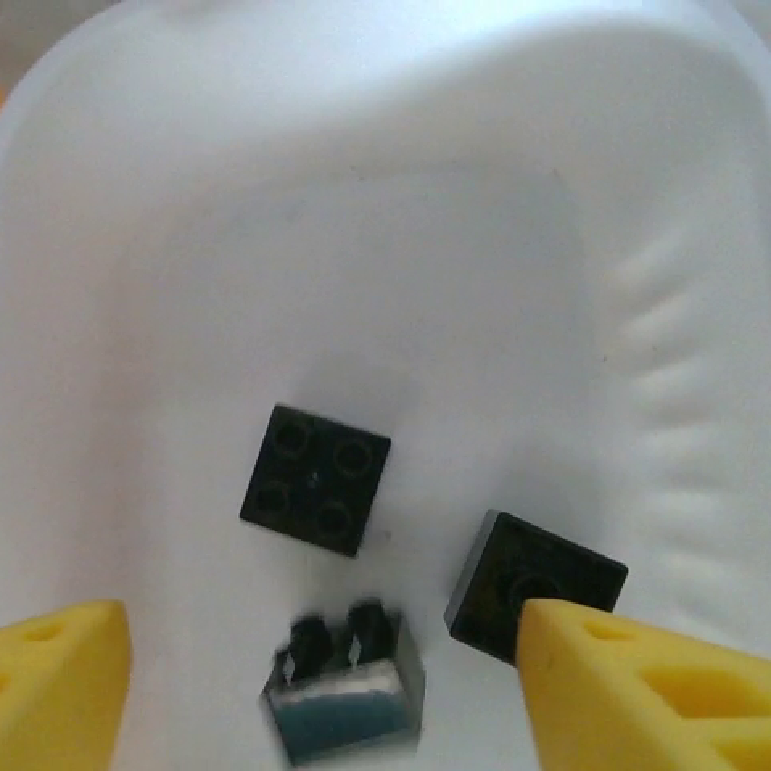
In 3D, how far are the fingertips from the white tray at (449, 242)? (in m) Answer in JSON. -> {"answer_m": 0.124}
